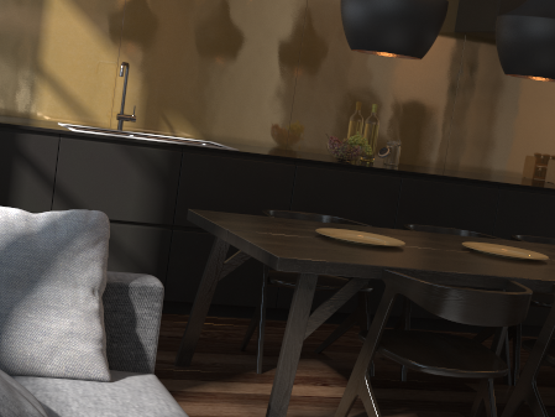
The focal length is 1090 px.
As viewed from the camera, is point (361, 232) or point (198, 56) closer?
point (361, 232)

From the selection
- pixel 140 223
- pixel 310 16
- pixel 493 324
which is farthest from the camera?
pixel 310 16

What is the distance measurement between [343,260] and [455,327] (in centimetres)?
277

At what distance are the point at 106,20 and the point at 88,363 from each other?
3.66 metres

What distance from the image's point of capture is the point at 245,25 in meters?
6.31

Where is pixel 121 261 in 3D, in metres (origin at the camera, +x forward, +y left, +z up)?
(5.53, 0.79, -0.27)

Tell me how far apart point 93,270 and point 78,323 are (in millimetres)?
155

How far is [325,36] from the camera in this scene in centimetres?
650

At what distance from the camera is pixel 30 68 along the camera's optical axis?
5923mm

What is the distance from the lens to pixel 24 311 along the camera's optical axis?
2638 mm

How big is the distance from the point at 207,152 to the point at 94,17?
1064 millimetres

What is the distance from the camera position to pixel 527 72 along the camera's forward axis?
14.4 feet

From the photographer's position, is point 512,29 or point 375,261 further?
point 512,29

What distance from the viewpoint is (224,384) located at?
14.7 feet

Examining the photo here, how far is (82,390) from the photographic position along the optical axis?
2611 millimetres

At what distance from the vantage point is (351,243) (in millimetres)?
4218

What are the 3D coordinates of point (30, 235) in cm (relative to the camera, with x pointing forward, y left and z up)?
(273, 62, -7)

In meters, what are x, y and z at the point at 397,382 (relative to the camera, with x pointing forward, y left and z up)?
(4.93, -0.54, -0.79)

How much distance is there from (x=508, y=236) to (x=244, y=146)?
1.61m

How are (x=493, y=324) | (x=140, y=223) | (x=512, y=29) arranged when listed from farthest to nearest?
(x=140, y=223) → (x=512, y=29) → (x=493, y=324)

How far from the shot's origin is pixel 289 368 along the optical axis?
12.1 feet

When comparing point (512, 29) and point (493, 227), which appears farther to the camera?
point (493, 227)

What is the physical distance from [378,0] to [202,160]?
5.96ft
